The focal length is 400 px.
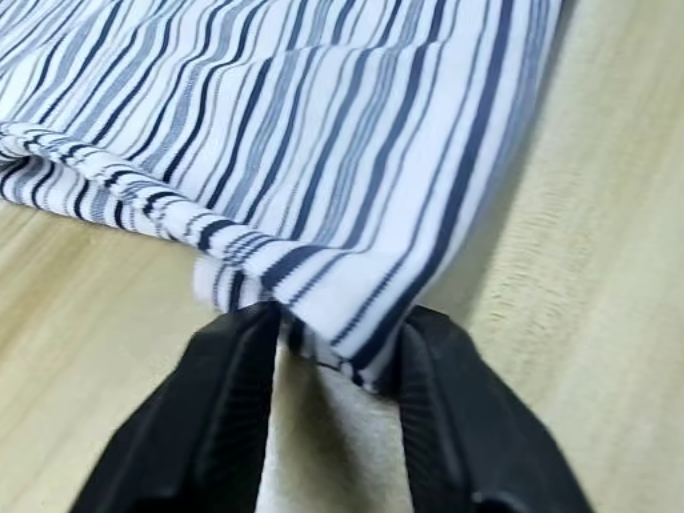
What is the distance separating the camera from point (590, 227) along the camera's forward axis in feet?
0.355

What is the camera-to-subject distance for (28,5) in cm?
22.9

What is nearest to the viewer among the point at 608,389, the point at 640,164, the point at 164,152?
the point at 608,389

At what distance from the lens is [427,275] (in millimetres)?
98

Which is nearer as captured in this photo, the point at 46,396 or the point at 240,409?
the point at 240,409

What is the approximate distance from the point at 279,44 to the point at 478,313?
0.128m

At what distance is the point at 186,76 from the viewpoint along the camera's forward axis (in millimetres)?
170

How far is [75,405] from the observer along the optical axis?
4.80 inches

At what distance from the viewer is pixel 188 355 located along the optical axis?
7.0 cm

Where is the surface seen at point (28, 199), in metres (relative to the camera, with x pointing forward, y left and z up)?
(0.161, 0.122, 0.022)

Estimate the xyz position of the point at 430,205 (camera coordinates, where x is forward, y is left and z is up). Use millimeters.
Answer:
(110, -24, 13)

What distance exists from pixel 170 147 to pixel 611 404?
15.9 cm

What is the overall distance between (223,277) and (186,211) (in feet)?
0.075

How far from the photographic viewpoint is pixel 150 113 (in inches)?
6.55

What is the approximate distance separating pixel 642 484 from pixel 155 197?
14.3 centimetres

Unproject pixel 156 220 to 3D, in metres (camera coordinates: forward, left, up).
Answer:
(0.126, 0.057, 0.011)

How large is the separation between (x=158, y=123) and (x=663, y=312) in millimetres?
174

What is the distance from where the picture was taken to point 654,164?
113 mm

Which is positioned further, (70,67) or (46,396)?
(70,67)

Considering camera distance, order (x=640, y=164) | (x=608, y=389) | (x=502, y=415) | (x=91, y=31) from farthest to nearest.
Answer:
1. (x=91, y=31)
2. (x=640, y=164)
3. (x=608, y=389)
4. (x=502, y=415)

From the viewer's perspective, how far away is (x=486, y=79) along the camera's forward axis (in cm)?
12.9

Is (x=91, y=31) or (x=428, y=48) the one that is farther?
(x=91, y=31)

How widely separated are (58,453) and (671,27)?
23.1cm
